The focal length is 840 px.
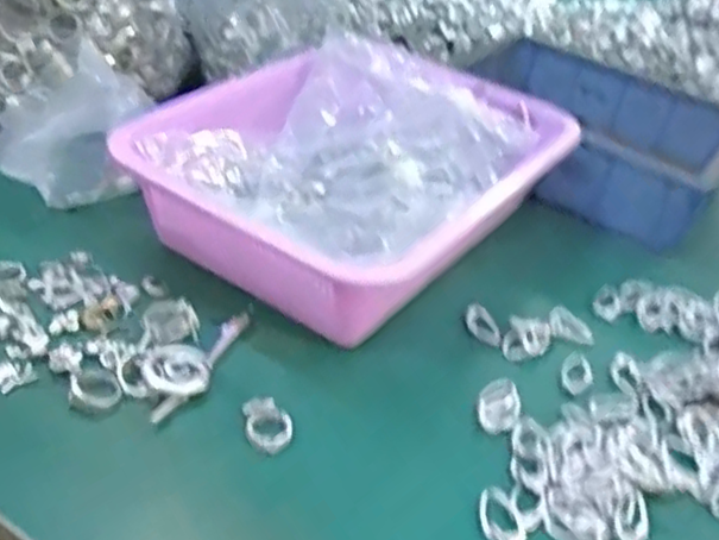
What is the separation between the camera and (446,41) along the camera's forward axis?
0.885 meters

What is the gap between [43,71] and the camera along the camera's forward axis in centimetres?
60.0

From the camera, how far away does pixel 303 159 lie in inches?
23.90

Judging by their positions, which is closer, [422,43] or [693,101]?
[693,101]

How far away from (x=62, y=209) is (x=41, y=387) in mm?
172

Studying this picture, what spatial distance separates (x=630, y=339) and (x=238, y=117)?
0.316 metres

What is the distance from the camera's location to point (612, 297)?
588 mm

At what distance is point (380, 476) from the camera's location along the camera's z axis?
440 mm

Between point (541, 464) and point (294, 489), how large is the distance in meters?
0.133

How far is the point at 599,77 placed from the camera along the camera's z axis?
2.589ft

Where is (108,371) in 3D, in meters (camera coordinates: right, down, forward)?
(-0.138, 0.056, 0.457)

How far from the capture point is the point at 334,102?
659 millimetres

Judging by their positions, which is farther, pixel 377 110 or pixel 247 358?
pixel 377 110

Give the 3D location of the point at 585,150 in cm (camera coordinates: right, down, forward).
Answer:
(17.3, -9.2, 64.5)

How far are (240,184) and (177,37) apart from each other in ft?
0.587

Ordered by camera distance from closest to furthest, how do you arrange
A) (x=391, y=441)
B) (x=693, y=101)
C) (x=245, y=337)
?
(x=391, y=441)
(x=245, y=337)
(x=693, y=101)

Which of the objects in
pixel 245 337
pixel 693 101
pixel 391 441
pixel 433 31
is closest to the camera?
pixel 391 441

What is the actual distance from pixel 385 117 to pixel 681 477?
0.326 meters

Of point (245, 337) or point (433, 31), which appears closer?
point (245, 337)

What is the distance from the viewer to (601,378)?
52.2cm

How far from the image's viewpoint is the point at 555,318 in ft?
1.826

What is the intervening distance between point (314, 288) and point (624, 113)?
43.9cm

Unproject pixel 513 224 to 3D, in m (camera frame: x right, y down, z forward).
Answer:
(0.120, -0.035, 0.651)
